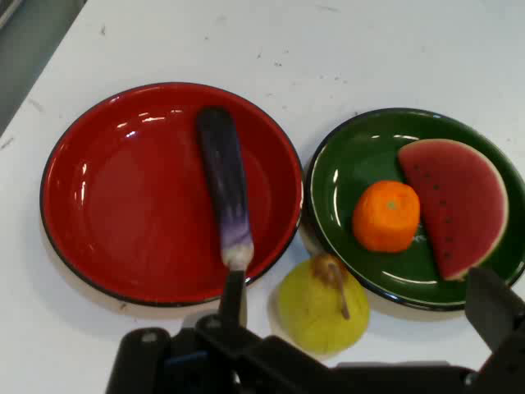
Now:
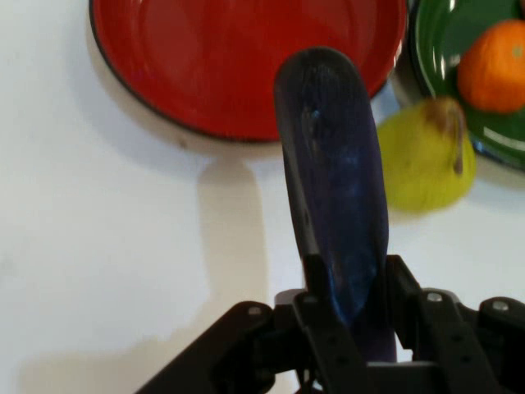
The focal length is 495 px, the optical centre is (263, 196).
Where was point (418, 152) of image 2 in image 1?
[313, 301]
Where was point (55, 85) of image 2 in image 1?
[11, 270]
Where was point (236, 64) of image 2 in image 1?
[167, 234]
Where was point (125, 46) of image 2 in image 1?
[71, 231]
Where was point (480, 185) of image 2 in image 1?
[383, 317]
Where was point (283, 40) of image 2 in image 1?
[206, 210]
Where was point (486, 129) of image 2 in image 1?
[381, 267]
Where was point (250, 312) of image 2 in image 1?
on the gripper
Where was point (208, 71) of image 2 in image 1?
[144, 242]
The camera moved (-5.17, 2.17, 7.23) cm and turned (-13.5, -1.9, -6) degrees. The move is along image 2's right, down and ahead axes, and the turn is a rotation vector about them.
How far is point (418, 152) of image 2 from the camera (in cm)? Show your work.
Same point in image 1: (313, 301)
Lens distortion: small
Without the rotation = (313, 301) rotated by (13.5, 1.9, 6) degrees = (323, 189)
Shift in x = 323 - 418 = -95 px
Pixels from centre = 323 - 263 = 60 px
Depth = (focal length * move right - pixels from centre * move ahead) / shift = (495 * (-5.17) - 60 * 7.23) / (-95) = (-2559.15 - 433.8) / (-95) = -2992.95 / (-95) = 31.5 cm
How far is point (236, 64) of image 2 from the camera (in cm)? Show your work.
Same point in image 1: (167, 234)
Lens distortion: small
Without the rotation = (167, 234) rotated by (13.5, 1.9, 6) degrees = (186, 107)
Shift in x = 186 - 236 = -50 px
Pixels from centre = 186 - 263 = -77 px
Depth = (focal length * move right - pixels from centre * move ahead) / shift = (495 * (-5.17) - (-77) * 7.23) / (-50) = (-2559.15 - (-556.71)) / (-50) = -2002.44 / (-50) = 40.0 cm
